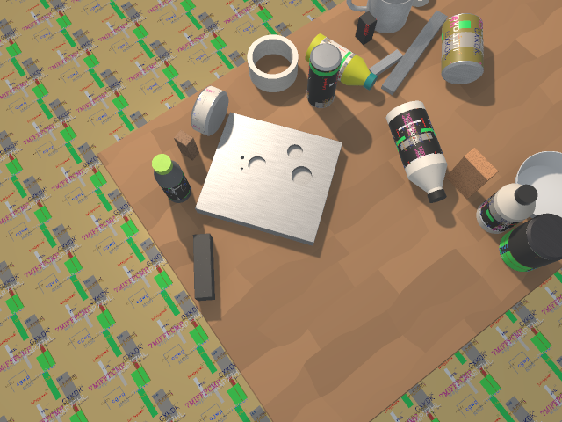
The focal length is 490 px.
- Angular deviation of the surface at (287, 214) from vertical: 90°
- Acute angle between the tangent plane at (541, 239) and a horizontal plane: 0°
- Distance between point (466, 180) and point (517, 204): 10.2 centimeters
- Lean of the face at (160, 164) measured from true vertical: 90°
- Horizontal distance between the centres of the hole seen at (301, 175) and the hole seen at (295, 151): 4.8 centimeters
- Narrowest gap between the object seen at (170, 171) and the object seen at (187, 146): 4.1 centimeters
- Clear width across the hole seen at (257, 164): 3.3 centimeters
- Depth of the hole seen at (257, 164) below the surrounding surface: 0.6 centimeters
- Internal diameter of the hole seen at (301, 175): 3.7 centimeters
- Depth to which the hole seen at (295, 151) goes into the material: 0.8 centimeters
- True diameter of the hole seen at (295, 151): 2.9 centimeters
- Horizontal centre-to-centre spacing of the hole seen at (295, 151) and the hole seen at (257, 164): 7.2 centimeters
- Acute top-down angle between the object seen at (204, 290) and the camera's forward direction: 3°
